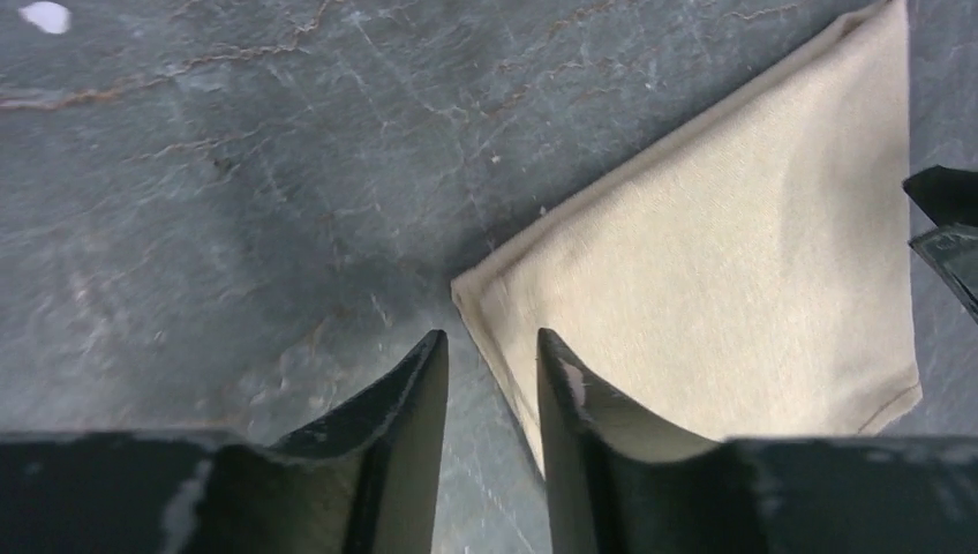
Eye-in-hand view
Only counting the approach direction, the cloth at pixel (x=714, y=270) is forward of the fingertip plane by 6.3 centimeters.
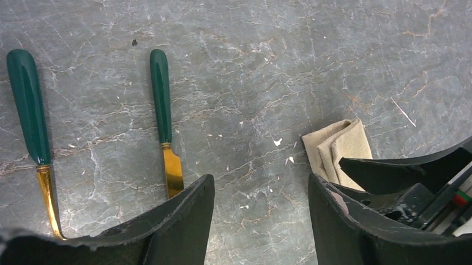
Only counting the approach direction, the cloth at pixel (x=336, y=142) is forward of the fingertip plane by 9.8 centimeters.
